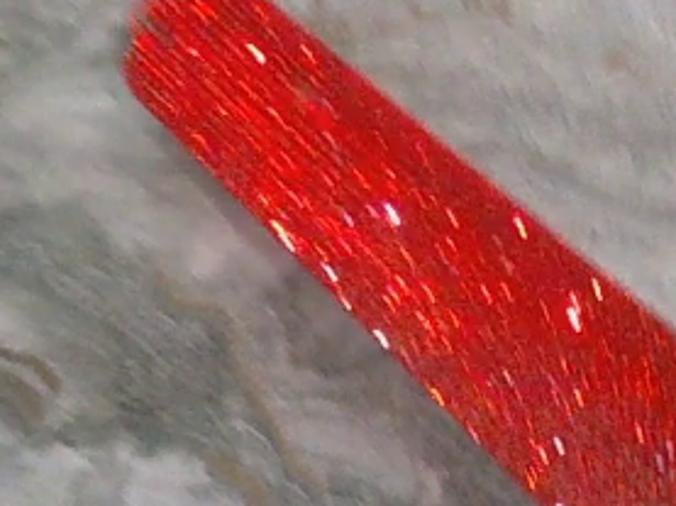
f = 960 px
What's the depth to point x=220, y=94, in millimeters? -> In this image, the depth of point x=220, y=94 is roughly 200mm.
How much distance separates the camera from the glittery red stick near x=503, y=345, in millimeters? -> From where the picture was taken, the glittery red stick near x=503, y=345 is about 164mm away.
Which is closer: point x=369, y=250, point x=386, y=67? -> Comparing how far point x=369, y=250 and point x=386, y=67 are from the camera, the nearer is point x=369, y=250.
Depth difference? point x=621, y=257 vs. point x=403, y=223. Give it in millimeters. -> The distance from the camera to point x=621, y=257 exceeds that to point x=403, y=223 by 41mm.
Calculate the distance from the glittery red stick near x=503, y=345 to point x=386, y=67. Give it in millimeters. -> Going straight from the glittery red stick near x=503, y=345 to point x=386, y=67 covers 108mm.
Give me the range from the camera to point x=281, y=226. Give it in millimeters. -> The camera is separated from point x=281, y=226 by 191mm.
